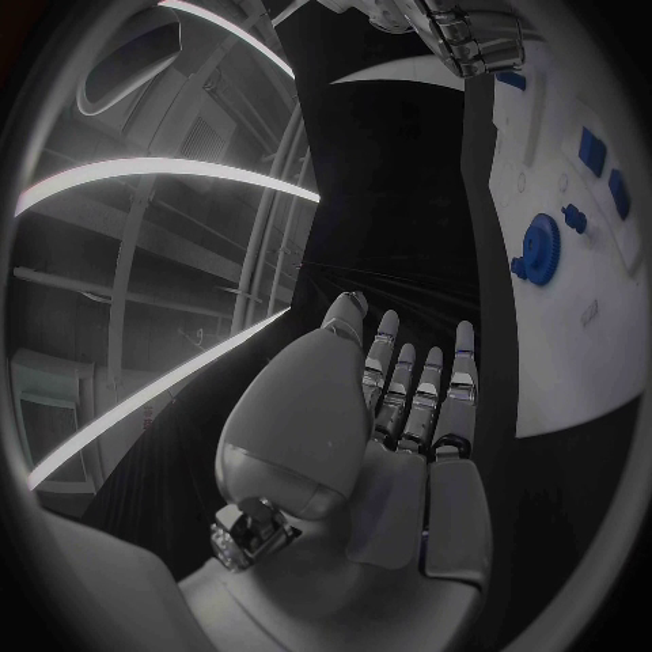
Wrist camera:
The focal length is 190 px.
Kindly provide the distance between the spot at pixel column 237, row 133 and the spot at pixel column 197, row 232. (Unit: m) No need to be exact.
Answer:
1.2 m.
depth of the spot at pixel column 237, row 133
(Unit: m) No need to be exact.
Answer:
1.7 m.
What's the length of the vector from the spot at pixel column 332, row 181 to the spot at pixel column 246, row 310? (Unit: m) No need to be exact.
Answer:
1.5 m.
